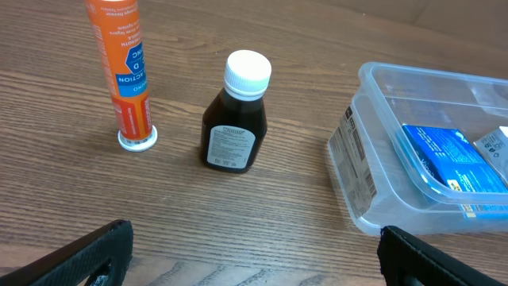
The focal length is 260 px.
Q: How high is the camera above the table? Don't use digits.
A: Twenty-one centimetres.
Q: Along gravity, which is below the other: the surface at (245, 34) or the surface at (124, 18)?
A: The surface at (245, 34).
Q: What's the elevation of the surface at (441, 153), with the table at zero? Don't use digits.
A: Six centimetres.
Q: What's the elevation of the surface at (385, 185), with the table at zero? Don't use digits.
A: Seven centimetres.
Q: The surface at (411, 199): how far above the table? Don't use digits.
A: Seven centimetres.
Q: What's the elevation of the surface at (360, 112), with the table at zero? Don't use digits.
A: Eight centimetres.
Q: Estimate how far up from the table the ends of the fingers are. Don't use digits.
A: Twelve centimetres.
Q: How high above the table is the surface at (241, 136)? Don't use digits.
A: Six centimetres.
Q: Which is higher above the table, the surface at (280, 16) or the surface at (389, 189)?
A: The surface at (389, 189).
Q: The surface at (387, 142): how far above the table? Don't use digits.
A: Nine centimetres.
